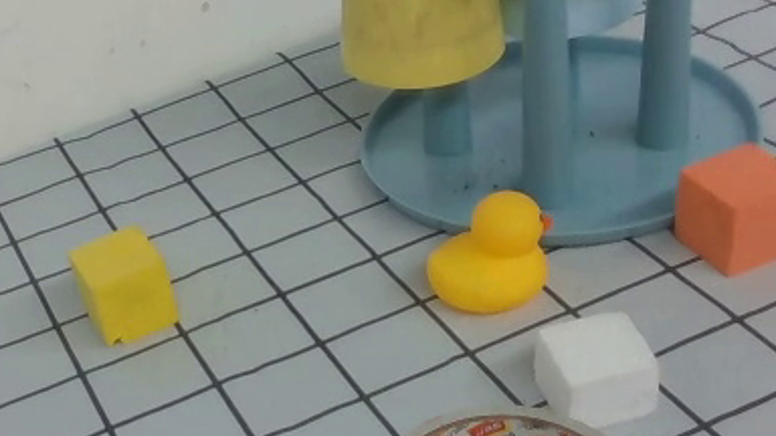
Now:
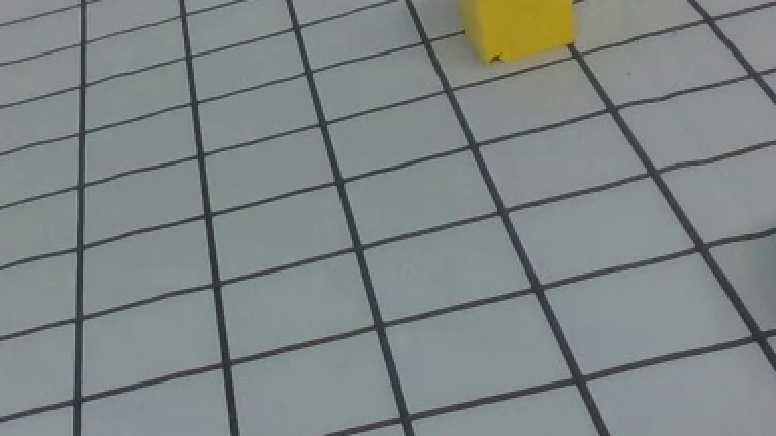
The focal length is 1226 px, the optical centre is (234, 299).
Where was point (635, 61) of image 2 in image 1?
[229, 336]
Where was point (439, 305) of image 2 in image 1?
out of view
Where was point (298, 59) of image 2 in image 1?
out of view
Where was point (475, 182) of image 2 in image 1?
out of view
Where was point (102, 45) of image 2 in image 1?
out of view
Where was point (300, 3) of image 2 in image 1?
out of view
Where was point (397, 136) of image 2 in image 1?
[42, 424]
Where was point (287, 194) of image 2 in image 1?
out of view
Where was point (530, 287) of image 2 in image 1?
out of view
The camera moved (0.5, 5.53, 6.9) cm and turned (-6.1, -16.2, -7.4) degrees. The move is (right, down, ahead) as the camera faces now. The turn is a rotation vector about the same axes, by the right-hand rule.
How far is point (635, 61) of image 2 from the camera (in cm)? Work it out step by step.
In image 1: (229, 336)
Lens distortion: small
Corrected for the turn = (229, 336) rotated by (6.1, 16.2, 7.4) degrees = (588, 226)
Shift in y = 226 − 61 = 165 px
Pixels from centre = 226 − 299 = -73 px
Depth = (focal length × move down − pixels from centre × move ahead) / shift = (1226 × 5.53 − (-73) × 6.9) / 165 = (6779.78 − (-503.7)) / 165 = 7283.48 / 165 = 44.1 cm
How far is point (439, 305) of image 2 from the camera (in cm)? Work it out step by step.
In image 1: out of view, so can't triangulate
Depth by eye ≈ 37.1 cm
